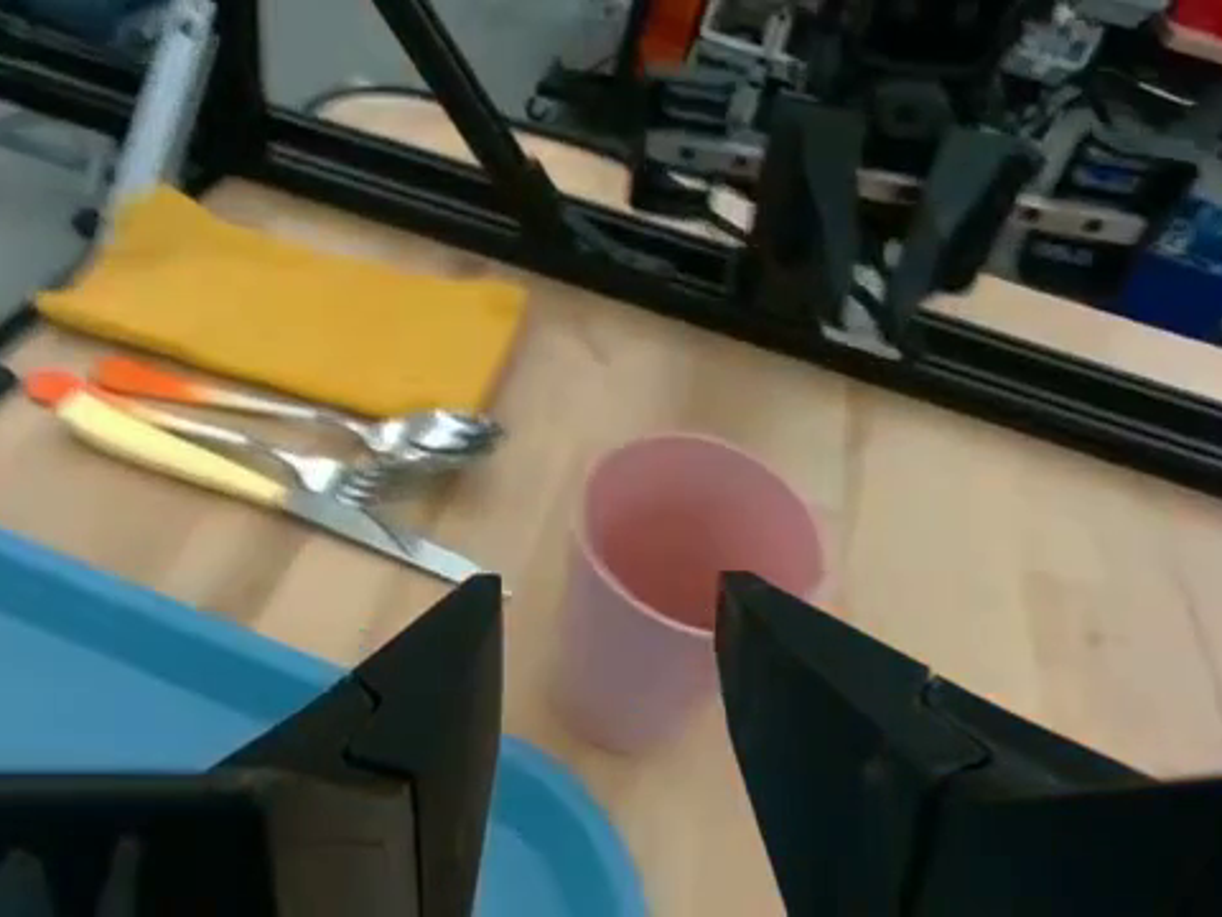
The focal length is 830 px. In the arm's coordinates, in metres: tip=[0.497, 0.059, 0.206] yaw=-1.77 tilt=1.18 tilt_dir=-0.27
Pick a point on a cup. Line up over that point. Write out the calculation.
Cup: at (688, 587)
Spot straight below the gripper: below the picture
Error right in the picture ≈ 0.076 m
Error up in the picture ≈ 0.124 m
Picture right, in the arm's axes = (cos(yaw), sin(yaw)) = (cos(-1.77), sin(-1.77)) = (-0.198, -0.980)
Picture up, in the arm's axes = (-sin(yaw), cos(yaw)) = (0.980, -0.198)
Move = error right · picture right + error up · picture up = 0.076 · (-0.198, -0.980) + 0.124 · (0.980, -0.198) = (0.106, -0.099) m
New position = tip + move = (0.497, 0.059) + (0.106, -0.099) = (0.603, -0.040) m
Distance to move = √(0.106² + (-0.099)²) = 0.145 m
Already lined up (within 0.02 m)? 0.145 ≥ 0.02, so no
